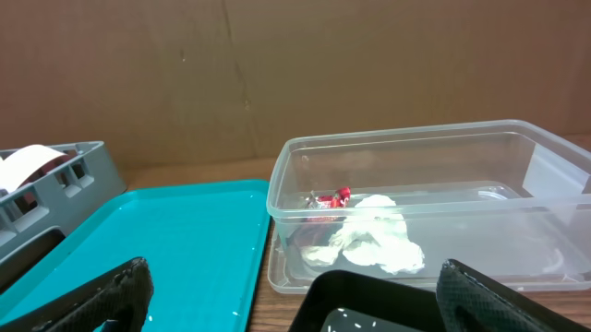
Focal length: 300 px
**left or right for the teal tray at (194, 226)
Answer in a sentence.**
The teal tray at (194, 226) lies to the gripper's left.

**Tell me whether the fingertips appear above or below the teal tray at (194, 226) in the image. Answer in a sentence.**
The fingertips appear below the teal tray at (194, 226) in the image.

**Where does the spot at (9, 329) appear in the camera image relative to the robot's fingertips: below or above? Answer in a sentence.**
In the camera image, the spot at (9, 329) is below the robot's fingertips.

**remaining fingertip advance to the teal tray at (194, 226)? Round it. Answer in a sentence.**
The forward distance from the fingertips along the gripper's pointing direction to the teal tray at (194, 226) is 30 cm.

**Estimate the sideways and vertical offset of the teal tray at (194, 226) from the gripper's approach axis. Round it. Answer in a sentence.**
To center the teal tray at (194, 226) on the tool axis, the gripper moves 15 cm left and 20 cm down.

